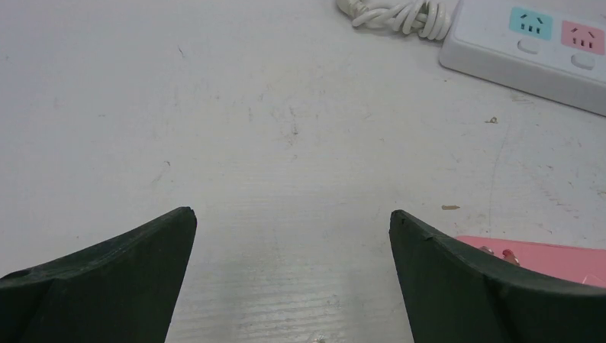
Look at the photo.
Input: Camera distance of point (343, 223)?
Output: About 8.7 inches.
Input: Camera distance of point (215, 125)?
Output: About 10.1 inches.
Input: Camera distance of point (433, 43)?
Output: About 12.2 inches.
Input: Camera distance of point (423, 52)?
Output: About 12.0 inches.
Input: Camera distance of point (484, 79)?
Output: About 11.3 inches.
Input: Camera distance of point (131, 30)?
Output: About 12.2 inches.
